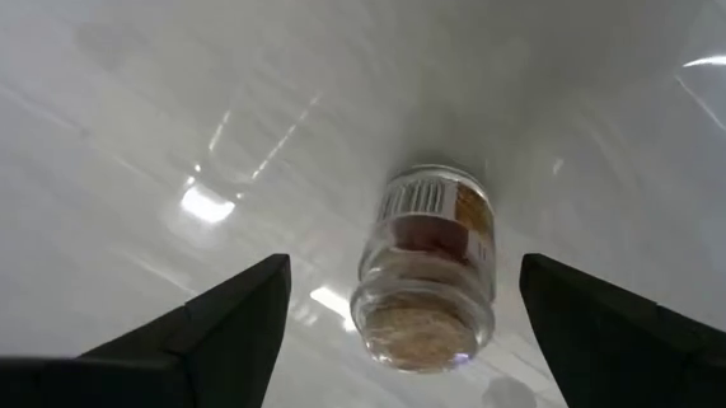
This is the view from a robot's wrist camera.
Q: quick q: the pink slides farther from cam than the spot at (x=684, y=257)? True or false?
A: Not in this picture
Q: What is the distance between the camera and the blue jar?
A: Not in the image
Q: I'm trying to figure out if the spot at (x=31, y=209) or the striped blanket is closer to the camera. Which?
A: Not in frame
